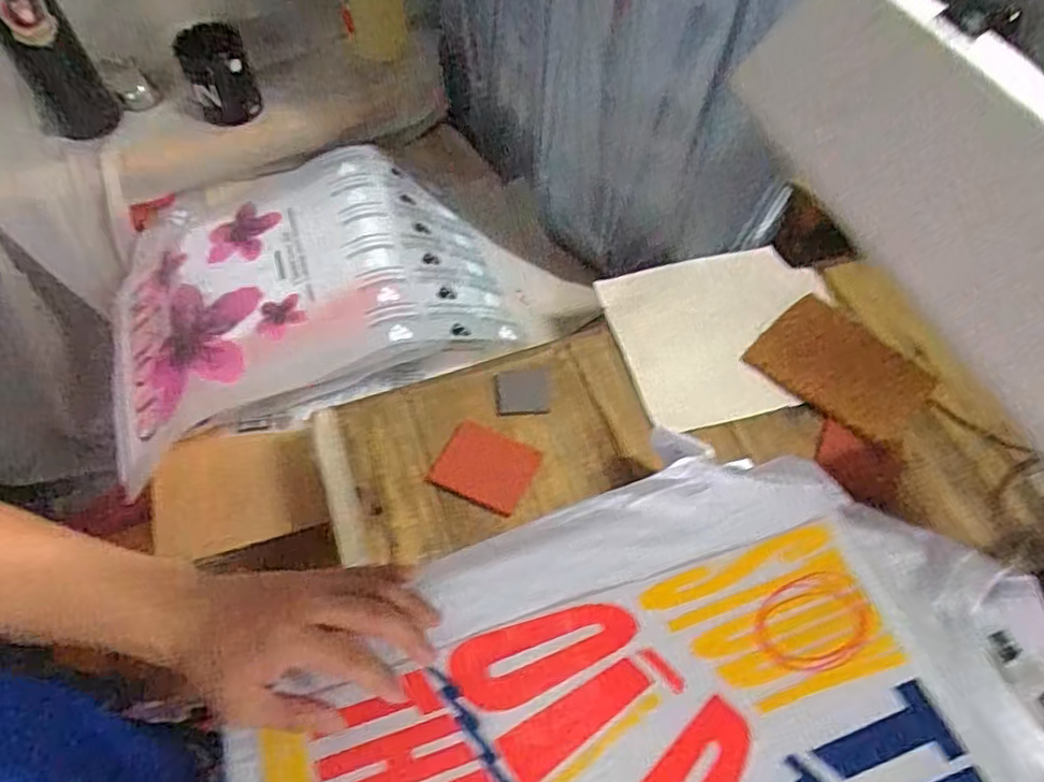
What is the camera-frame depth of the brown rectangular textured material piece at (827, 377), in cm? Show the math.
Opposite edges: (772, 322), (913, 418)
Physical span parallel to the image plane ~ 17.9 cm
Span in the image = sqrt((913 - 772)**2 + (418 - 322)**2) = 171 px
Focal length ~ 660 px
Depth = focal length * physical span / span in the image = 660 * 17.9 / 171 = 69.1 cm
